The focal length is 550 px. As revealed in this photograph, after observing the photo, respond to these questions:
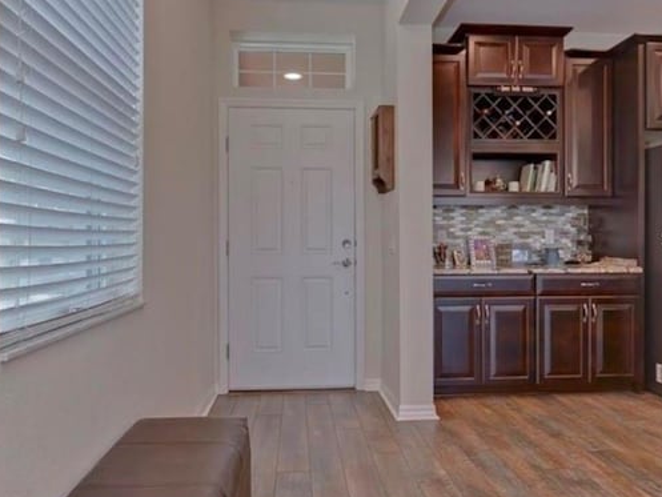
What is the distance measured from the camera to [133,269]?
2.07 meters

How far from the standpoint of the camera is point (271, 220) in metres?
4.12

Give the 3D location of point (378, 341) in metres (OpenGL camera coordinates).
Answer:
(0.36, -0.70, -4.17)

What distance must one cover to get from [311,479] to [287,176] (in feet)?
7.25

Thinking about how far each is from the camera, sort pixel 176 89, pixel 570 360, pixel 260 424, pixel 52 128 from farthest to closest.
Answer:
pixel 570 360 > pixel 260 424 > pixel 176 89 > pixel 52 128

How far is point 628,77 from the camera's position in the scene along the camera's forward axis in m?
4.07

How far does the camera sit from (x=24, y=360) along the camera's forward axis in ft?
4.03

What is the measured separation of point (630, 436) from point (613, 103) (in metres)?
2.46

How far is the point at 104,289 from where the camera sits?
177cm

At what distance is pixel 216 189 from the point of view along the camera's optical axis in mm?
4046

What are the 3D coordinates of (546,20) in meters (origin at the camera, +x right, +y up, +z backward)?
(1.66, 1.75, -4.24)

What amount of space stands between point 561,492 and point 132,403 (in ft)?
6.16

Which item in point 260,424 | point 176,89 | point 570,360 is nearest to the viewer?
point 176,89

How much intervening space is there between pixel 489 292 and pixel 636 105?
5.64 feet

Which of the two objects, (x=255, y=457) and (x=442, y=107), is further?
(x=442, y=107)

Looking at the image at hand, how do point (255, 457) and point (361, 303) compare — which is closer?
point (255, 457)

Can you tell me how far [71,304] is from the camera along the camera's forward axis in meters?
1.53

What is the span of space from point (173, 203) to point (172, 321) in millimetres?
581

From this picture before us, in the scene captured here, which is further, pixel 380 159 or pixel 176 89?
pixel 380 159

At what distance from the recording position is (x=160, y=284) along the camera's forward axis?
8.11 feet

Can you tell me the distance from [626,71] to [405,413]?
117 inches

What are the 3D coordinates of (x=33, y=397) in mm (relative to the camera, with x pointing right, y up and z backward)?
(-686, -344, -1280)

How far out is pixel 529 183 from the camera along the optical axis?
431 cm
